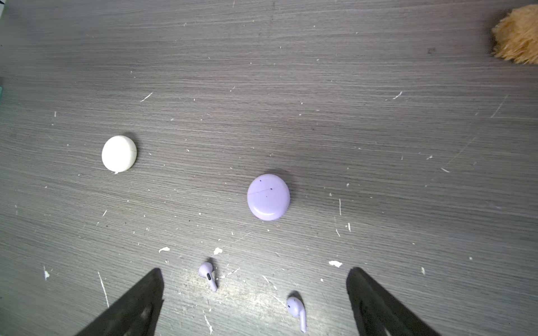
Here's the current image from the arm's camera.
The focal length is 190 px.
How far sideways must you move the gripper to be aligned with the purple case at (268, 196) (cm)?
right by 1.5
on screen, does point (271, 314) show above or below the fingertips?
below
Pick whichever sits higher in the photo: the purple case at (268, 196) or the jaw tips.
the purple case at (268, 196)
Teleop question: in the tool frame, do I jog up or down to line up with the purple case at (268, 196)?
down
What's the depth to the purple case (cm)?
20.7
